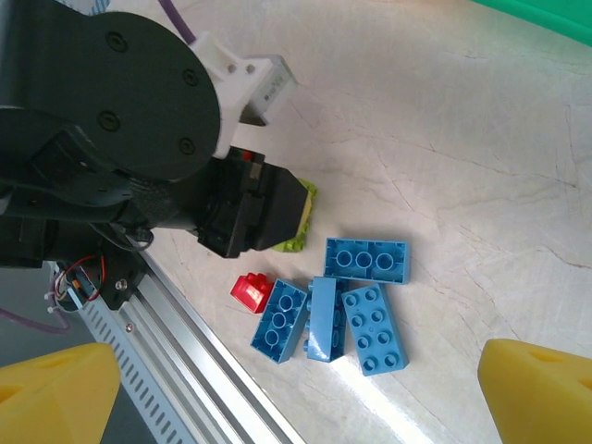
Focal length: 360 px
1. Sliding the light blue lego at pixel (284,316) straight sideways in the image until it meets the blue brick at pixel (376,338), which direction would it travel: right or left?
right
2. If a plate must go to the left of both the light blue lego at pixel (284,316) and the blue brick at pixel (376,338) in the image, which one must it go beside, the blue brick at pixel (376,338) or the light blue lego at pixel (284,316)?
the light blue lego
